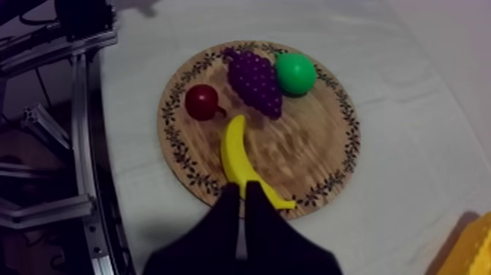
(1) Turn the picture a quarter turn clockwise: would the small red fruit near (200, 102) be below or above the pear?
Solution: Above.
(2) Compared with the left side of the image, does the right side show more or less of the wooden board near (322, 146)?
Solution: More.
